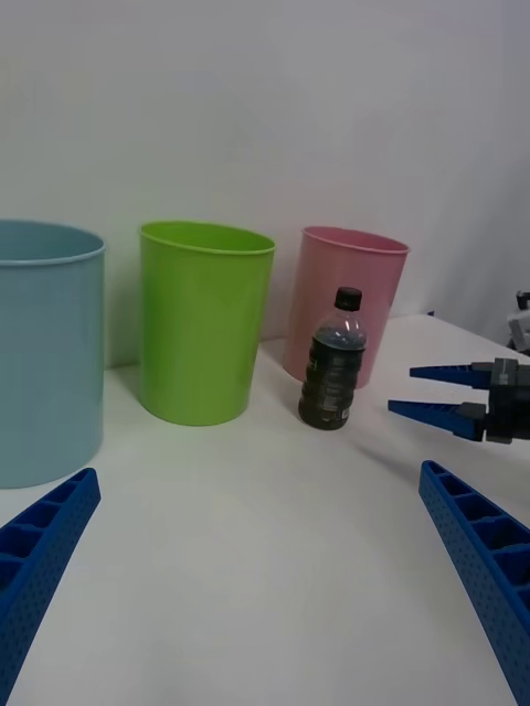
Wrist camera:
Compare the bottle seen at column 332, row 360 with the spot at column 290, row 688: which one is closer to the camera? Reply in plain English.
The spot at column 290, row 688, I think.

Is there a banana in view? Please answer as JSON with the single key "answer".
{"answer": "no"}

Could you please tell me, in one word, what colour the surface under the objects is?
White

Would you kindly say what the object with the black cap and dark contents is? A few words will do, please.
A plastic bottle

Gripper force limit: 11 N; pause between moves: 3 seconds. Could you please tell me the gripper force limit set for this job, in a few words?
11 N

